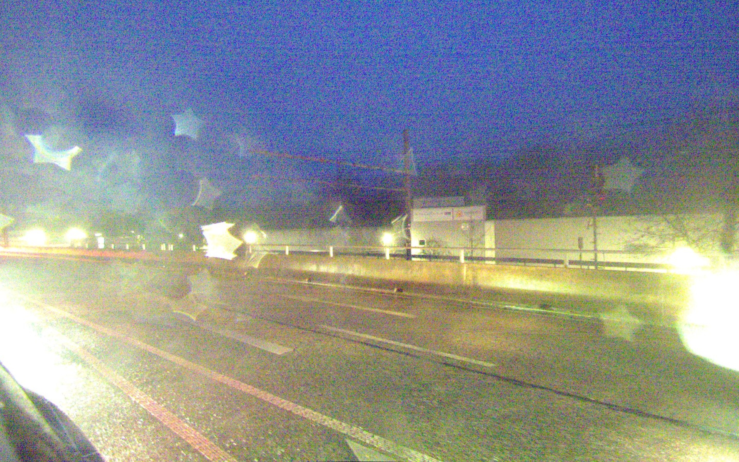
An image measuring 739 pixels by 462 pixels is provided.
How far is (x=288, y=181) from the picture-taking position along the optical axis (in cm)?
2105

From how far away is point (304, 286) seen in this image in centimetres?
1161

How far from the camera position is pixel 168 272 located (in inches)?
676

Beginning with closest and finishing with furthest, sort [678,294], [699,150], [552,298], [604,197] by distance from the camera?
[678,294], [552,298], [604,197], [699,150]

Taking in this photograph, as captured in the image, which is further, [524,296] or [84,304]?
[84,304]

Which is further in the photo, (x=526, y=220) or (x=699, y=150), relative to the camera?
(x=526, y=220)

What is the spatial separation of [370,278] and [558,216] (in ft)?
123

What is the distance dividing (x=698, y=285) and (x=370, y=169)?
71.6 feet

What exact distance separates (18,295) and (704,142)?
114ft

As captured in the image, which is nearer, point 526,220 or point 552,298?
point 552,298

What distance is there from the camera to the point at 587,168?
1372 cm

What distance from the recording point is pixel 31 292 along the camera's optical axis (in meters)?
11.3

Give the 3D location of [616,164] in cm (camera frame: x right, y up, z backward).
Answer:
(867, 216, -1316)

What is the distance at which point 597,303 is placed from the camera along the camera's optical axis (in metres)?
6.77

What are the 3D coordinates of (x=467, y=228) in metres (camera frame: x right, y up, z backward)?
(14.34, 0.21, -53.02)

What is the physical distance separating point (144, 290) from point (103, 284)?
257 centimetres

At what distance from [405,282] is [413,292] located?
457 millimetres

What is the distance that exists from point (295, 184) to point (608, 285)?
1710 centimetres

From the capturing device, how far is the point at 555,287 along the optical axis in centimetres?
733

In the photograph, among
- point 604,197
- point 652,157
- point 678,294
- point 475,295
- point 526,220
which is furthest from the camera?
point 526,220

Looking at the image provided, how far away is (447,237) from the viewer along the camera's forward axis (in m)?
50.2

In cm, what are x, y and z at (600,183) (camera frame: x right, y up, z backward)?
(831, 158, -1351)

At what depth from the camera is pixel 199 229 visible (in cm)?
6785
